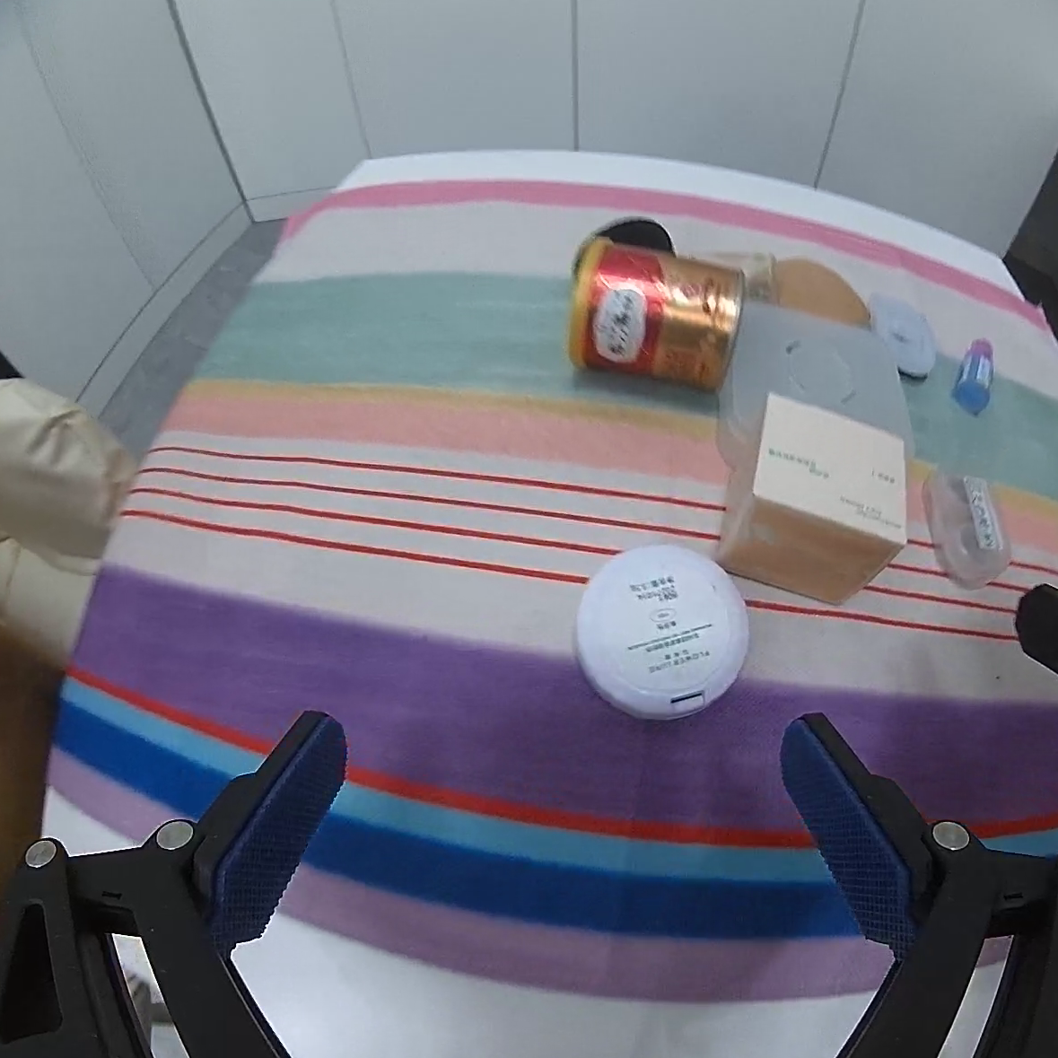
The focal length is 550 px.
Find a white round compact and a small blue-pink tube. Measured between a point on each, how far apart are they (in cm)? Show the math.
White round compact: pixel (661, 633), depth: about 16.5 cm
Small blue-pink tube: pixel (973, 378), depth: about 21.3 cm
Offset in the image plane: about 21.5 cm
Depth offset = 21.3 - 16.5 = 4.8 cm
Total distance = sqrt(offset in the image plane^2 + depth offset^2) = sqrt(21.5^2 + 4.8^2) = 22.0 cm
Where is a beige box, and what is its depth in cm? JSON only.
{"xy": [823, 497], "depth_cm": 14.5}
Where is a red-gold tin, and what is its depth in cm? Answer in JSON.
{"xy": [657, 318], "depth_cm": 18.4}
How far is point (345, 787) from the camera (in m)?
0.162
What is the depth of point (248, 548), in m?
0.197
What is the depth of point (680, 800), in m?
0.160
